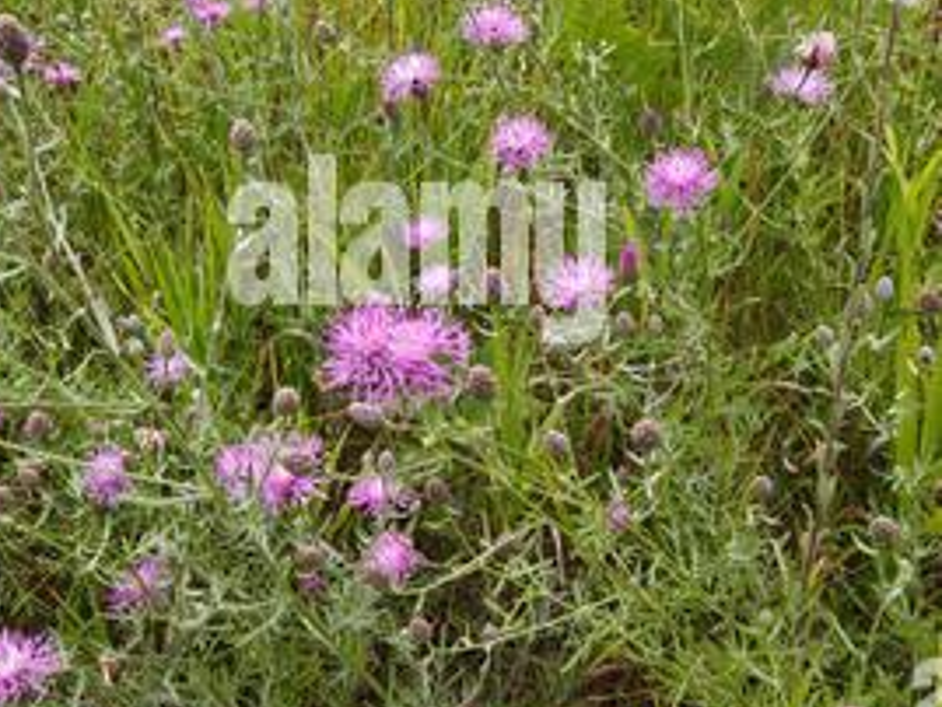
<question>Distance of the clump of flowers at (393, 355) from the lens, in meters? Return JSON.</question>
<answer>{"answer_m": 0.849}</answer>
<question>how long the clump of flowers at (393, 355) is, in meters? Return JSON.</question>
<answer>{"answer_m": 0.055}</answer>
